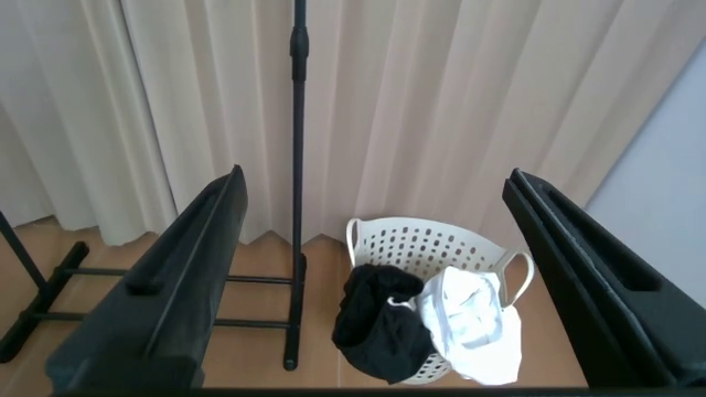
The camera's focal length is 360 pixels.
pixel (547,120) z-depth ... 1045 mm
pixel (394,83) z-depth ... 962 mm
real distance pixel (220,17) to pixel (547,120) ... 923 mm
